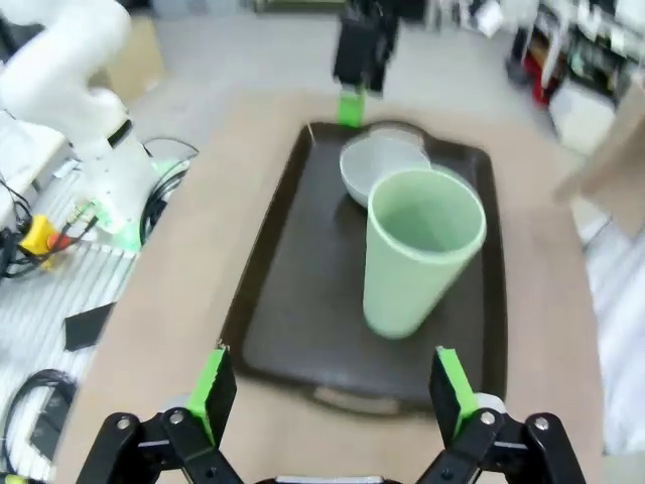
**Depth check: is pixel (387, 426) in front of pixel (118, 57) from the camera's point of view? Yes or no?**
yes

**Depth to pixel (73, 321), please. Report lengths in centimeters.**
I'd say 51.1 cm.

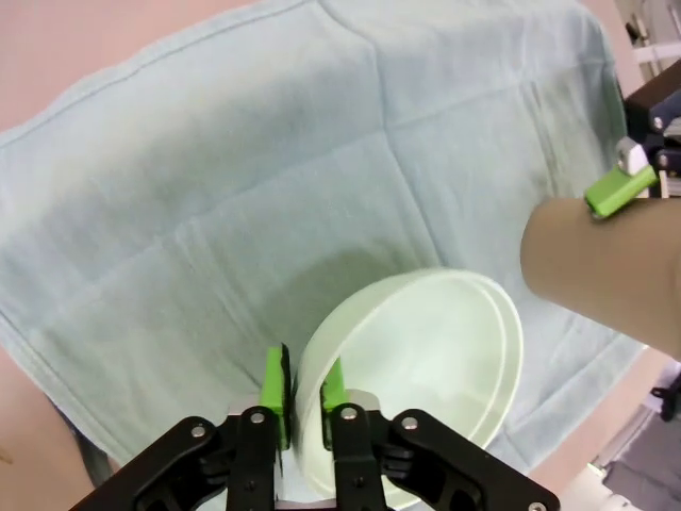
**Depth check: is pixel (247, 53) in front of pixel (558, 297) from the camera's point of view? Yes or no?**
yes

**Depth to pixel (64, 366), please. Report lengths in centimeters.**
I'd say 13.6 cm.

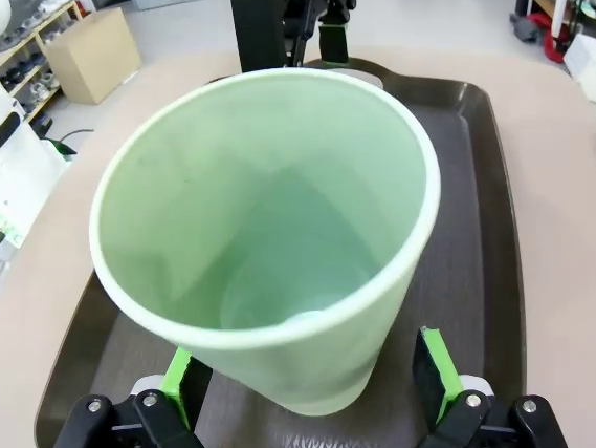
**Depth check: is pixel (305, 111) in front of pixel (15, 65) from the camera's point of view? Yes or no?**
yes

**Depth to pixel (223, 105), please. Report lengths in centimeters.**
I'd say 11.0 cm.

